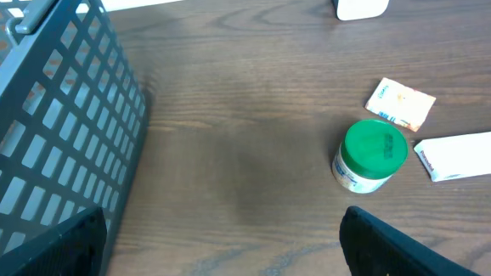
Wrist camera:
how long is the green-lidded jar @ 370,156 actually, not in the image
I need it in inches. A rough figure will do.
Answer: 4 in.
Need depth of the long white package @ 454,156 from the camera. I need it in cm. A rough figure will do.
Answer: 34 cm.
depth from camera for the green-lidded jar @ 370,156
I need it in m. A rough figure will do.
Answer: 0.30 m.
